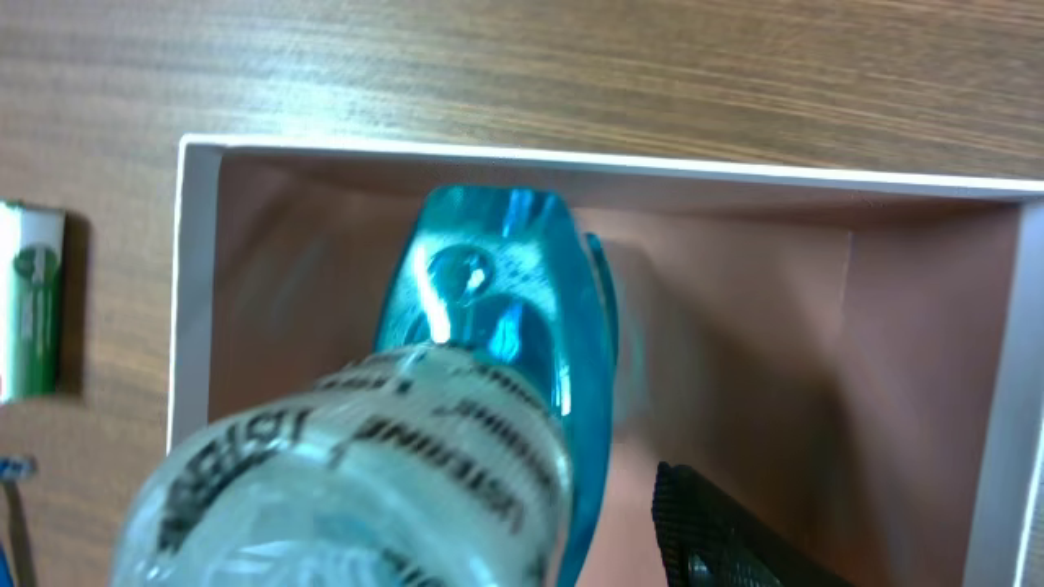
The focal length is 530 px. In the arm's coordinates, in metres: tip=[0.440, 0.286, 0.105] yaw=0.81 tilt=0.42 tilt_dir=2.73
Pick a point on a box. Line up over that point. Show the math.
Box: at (832, 287)
Spot straight below the gripper: (562, 371)
Error right in the picture ≈ 0.097 m
Error up in the picture ≈ 0.034 m
Picture right, in the arm's axes = (cos(yaw), sin(yaw)) = (cos(0.81), sin(0.81)) = (0.689, 0.724)
Picture up, in the arm's axes = (-sin(yaw), cos(yaw)) = (-0.724, 0.689)
Move = error right · picture right + error up · picture up = 0.097 · (0.689, 0.724) + 0.034 · (-0.724, 0.689) = (0.042, 0.094) m
Goal = tip + move = (0.440, 0.286) + (0.042, 0.094) = (0.482, 0.380) m
Length of the move = √(0.042² + 0.094²) = 0.103 m
Already lined up (within 0.02 m)? 0.103 ≥ 0.02, so no
